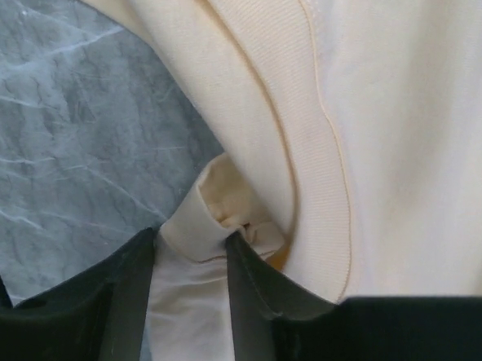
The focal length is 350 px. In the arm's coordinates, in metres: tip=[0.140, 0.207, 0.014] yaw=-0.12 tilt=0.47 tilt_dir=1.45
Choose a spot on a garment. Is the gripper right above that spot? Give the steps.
Garment: at (367, 102)
Spot straight below the gripper: (188, 238)
Offset right in the image: about 0.066 m
Offset up in the image: about 0.056 m
Image right, in the arm's axes = (cos(yaw), sin(yaw)) = (cos(-0.12), sin(-0.12)) = (0.993, -0.120)
Image up, in the arm's axes = (-sin(yaw), cos(yaw)) = (0.120, 0.993)
Move = offset right * image right + offset up * image up = 0.066 * (0.993, -0.120) + 0.056 * (0.120, 0.993) = (0.072, 0.048) m
Target = tip + move = (0.140, 0.207) + (0.072, 0.048) = (0.212, 0.255) m
Length of the move = sqrt(0.072^2 + 0.048^2) = 0.087 m
Lined up (within 0.02 m)? 0.087 >= 0.02, so no
